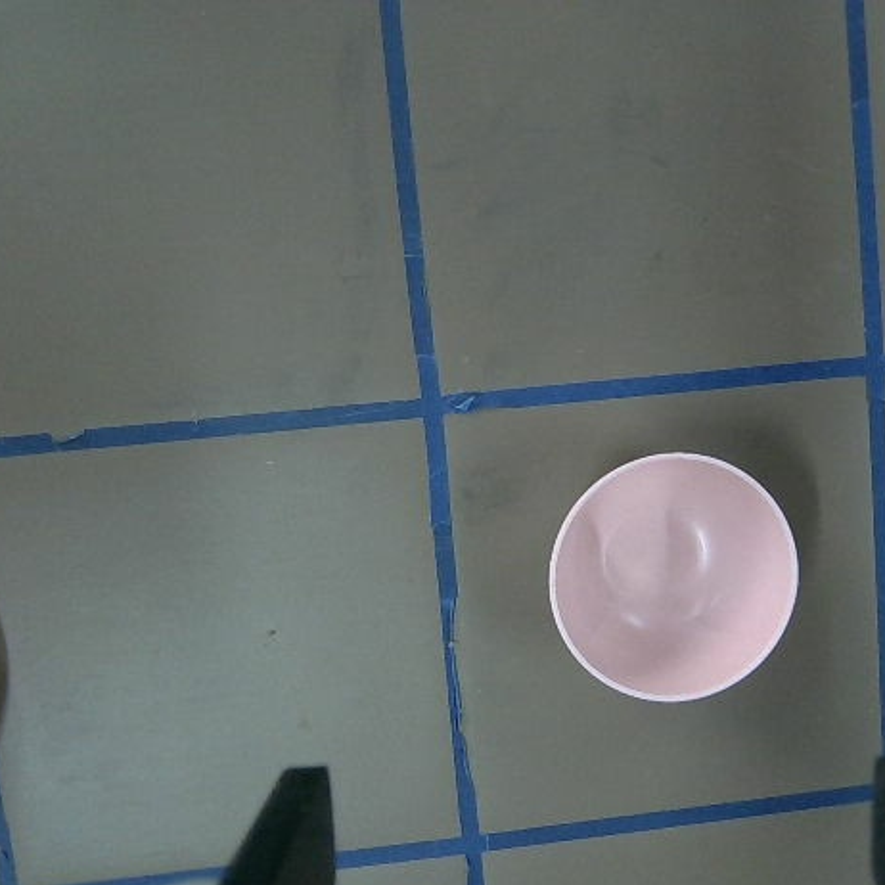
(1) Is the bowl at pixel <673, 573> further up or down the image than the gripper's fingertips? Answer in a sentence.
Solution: In the image, the bowl at pixel <673, 573> appears further up.
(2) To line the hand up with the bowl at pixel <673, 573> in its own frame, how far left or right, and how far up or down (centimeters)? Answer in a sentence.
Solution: The gripper should go 6.0 cm to the right and 3.3 cm down.
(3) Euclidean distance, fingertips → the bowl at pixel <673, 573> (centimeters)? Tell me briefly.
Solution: 31.4 cm away.
